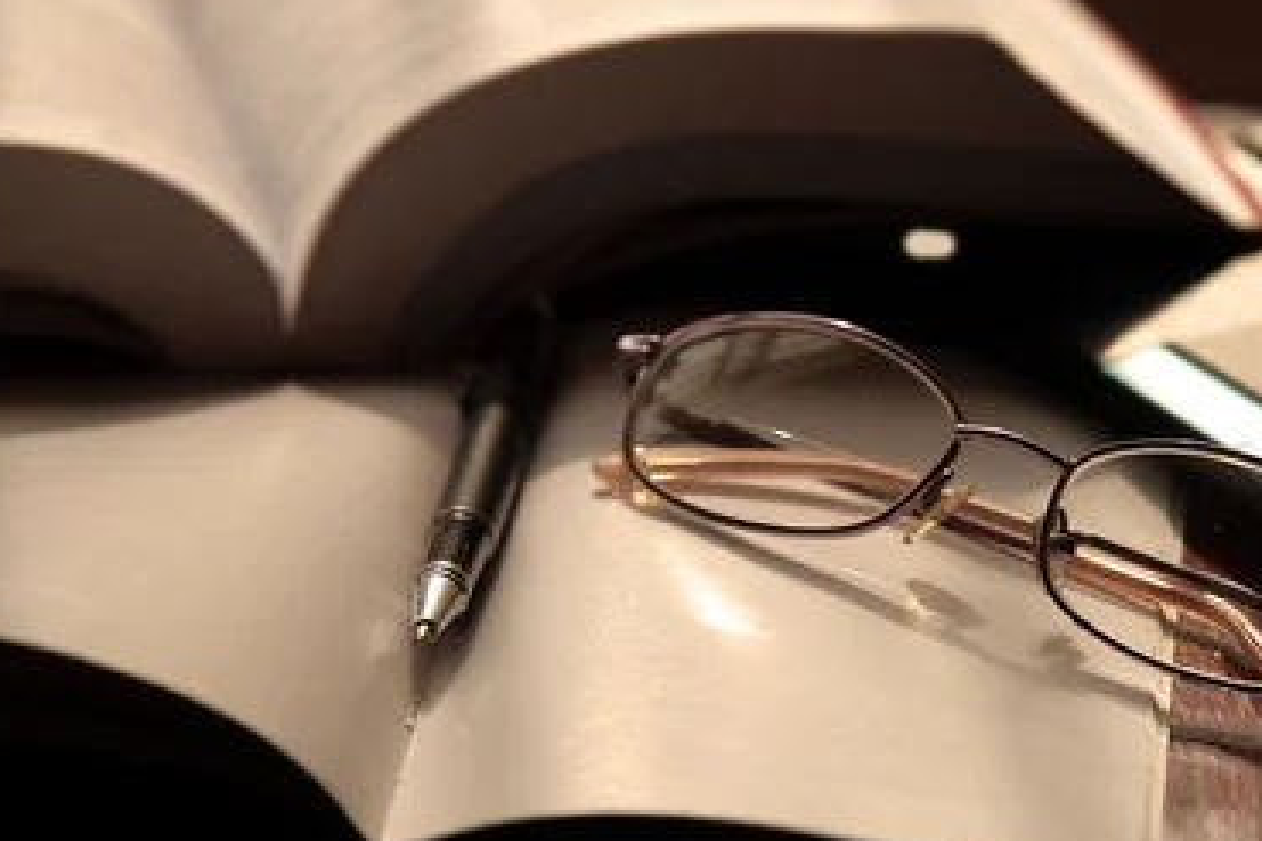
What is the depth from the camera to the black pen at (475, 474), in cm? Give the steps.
Edges: (526, 304), (442, 635)
True span across the view ≈ 5.4 cm
Apparent span = √((526 - 442)² + (635 - 304)²) = 341 px
Focal length ≈ 5560 px
Depth = focal length · true span / apparent span = 5560 · 5.4 / 341 = 88.0 cm
